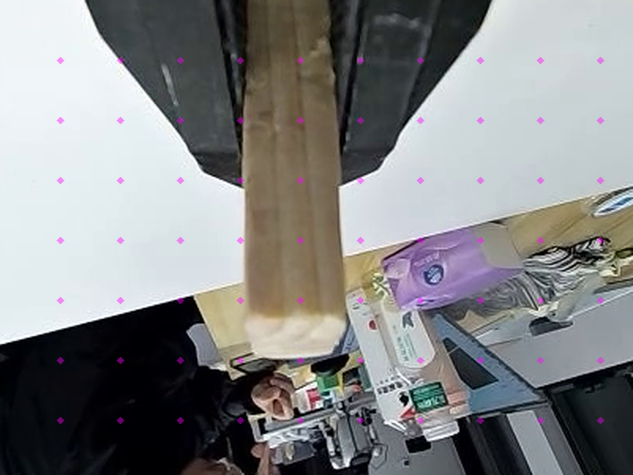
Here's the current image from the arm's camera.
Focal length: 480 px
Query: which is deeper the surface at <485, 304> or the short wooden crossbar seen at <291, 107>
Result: The surface at <485, 304>
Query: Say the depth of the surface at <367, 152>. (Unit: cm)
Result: 7.7 centimetres
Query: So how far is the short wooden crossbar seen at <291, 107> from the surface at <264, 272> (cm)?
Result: 2.3 centimetres
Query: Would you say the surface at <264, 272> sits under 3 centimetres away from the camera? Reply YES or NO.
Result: NO
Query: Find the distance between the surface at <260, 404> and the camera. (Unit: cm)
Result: 106.1 centimetres
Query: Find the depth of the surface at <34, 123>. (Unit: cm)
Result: 21.0 centimetres
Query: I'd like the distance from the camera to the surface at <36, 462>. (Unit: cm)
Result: 73.0 centimetres
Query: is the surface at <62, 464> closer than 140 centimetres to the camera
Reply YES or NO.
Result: YES
